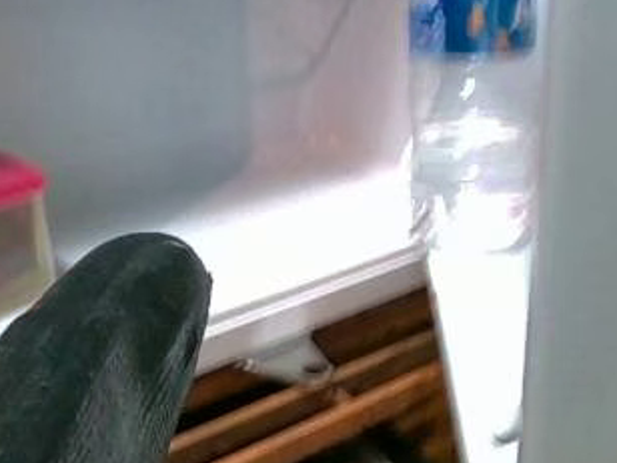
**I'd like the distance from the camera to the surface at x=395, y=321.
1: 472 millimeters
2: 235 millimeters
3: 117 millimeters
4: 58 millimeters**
1

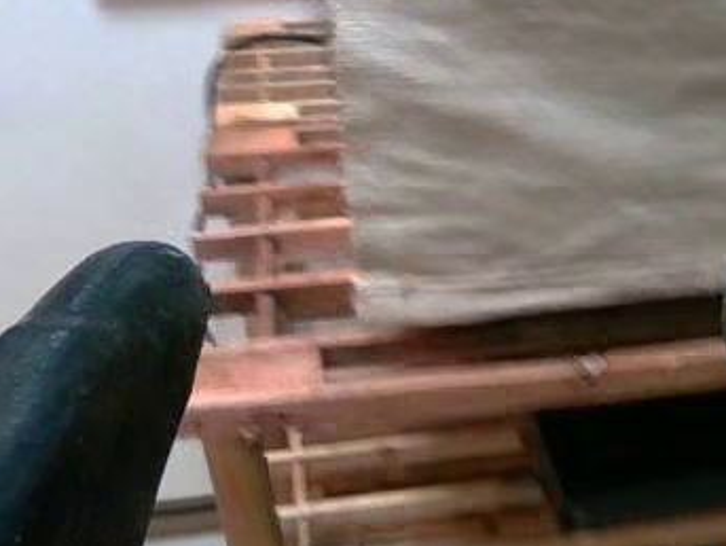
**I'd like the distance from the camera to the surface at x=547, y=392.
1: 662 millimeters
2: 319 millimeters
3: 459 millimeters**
2

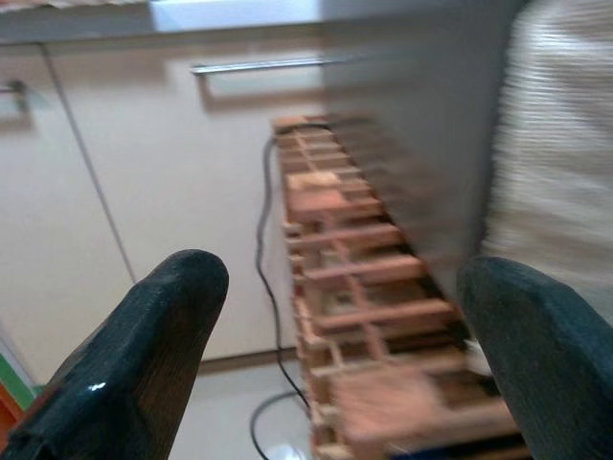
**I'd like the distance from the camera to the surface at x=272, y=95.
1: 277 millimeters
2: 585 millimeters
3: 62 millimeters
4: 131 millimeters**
2

